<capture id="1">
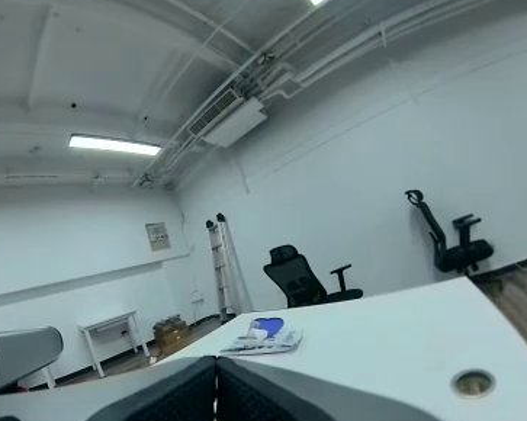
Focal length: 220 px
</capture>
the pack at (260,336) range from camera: 50cm
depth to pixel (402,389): 24cm
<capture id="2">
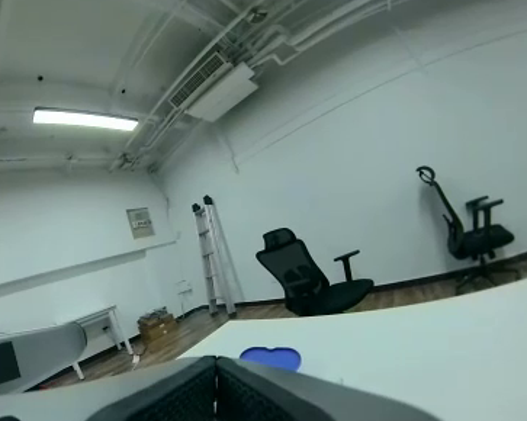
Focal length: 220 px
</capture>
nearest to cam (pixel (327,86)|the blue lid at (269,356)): The blue lid at (269,356)
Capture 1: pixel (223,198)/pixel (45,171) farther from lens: Pixel (223,198)
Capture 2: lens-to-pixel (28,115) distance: 169cm
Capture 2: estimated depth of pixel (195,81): 234cm
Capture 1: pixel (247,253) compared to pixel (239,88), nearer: Pixel (239,88)
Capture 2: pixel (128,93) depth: 251cm
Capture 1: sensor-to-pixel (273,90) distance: 266cm
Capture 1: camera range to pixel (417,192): 212cm
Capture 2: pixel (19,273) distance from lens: 165cm
